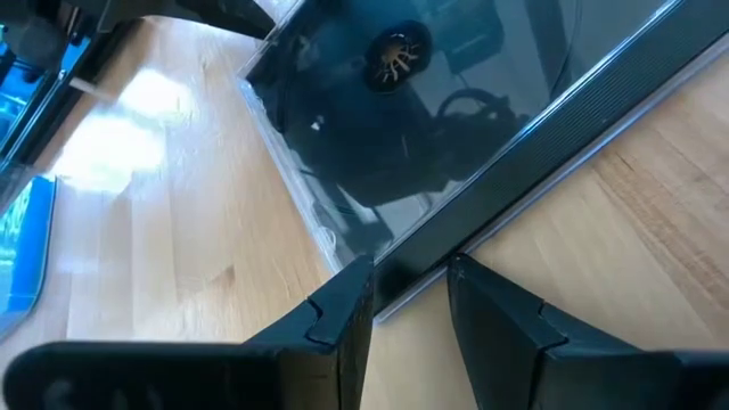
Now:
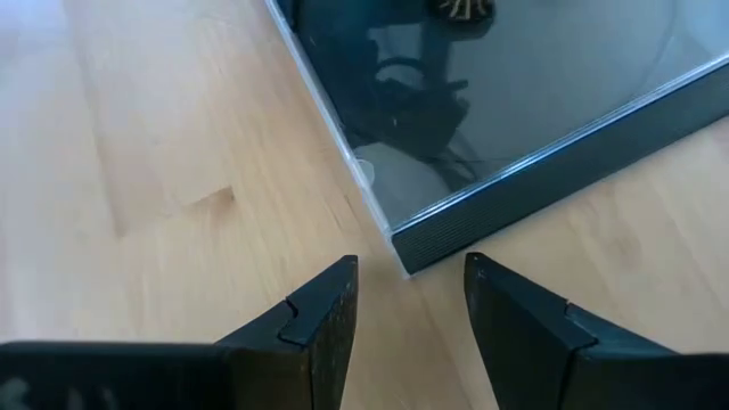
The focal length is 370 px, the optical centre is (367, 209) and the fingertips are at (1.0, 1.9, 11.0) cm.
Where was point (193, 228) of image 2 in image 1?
[213, 297]
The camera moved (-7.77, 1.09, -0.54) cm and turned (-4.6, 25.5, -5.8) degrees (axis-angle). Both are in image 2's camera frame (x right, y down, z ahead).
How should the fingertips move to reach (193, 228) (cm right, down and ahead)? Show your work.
Match in image 1: (213, 297)
Lens distortion: small
Without the rotation = (213, 297) rotated by (4.6, -25.5, 5.8) degrees = (-50, 261)
Shift in x = -50 - 193 = -243 px
Pixels from centre = -50 - 367 = -417 px
Depth = (focal length * move right - pixels from centre * move ahead) / shift = (370 * (-7.77) - (-417) * (-0.54)) / (-243) = (-2874.9 - 225.18) / (-243) = -3100.08 / (-243) = 12.8 cm
Right of the camera = (x - centre x) * depth / focal length = (193 - 367) * 12.8 / 370 = -6.0 cm
Down from the camera = (y - centre y) * depth / focal length = (228 - 209) * 12.8 / 370 = 0.7 cm
From the fingertips = (right, down, depth) - fingertips = (-6.0, 0.7, 12.8) - (1.0, 1.9, 11.0) = (-7.0, -1.2, 1.8) cm
If I closed now, would that point be between the fingertips? no
